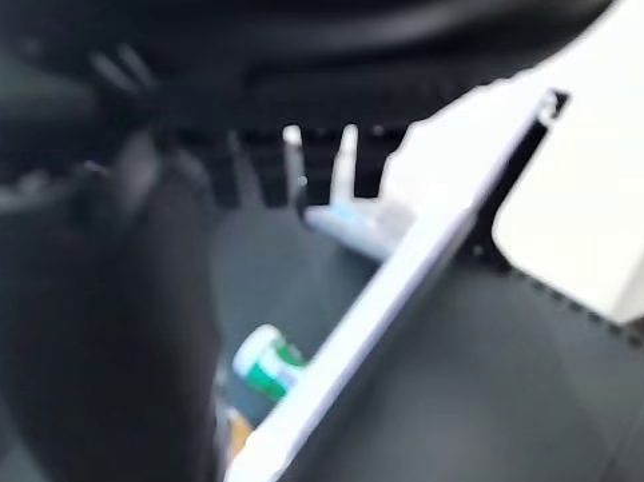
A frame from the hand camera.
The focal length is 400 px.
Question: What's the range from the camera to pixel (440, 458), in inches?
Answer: about 17.9 in

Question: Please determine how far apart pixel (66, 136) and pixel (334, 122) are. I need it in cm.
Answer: about 3.8 cm

